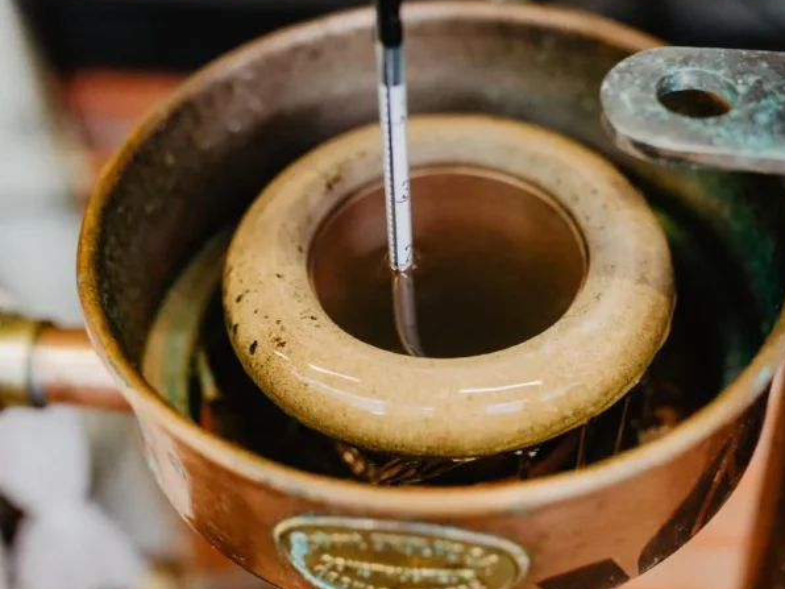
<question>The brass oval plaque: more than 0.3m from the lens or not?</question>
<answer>Yes.</answer>
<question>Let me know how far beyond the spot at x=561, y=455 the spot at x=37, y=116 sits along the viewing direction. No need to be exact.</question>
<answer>0.29m.</answer>
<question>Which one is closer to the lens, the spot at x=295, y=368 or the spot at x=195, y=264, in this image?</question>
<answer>The spot at x=295, y=368.</answer>
